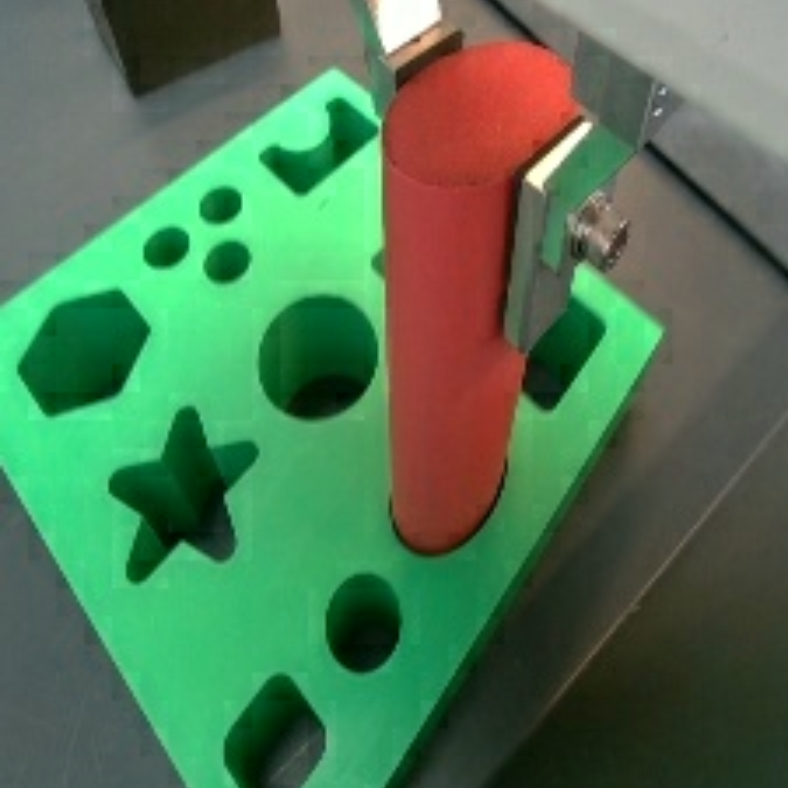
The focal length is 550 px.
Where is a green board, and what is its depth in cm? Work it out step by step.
Position in the image: (106, 495)
Opposite edges: (52, 269), (496, 617)
Apparent span = sqrt((496 - 52)**2 + (617 - 269)**2) = 564 px
Actual span ~ 23.4 cm
Distance = focal length * actual span / apparent span = 550 * 23.4 / 564 = 22.8 cm
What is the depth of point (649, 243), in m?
0.35
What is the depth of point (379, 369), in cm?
23.8
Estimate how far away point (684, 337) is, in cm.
32.0
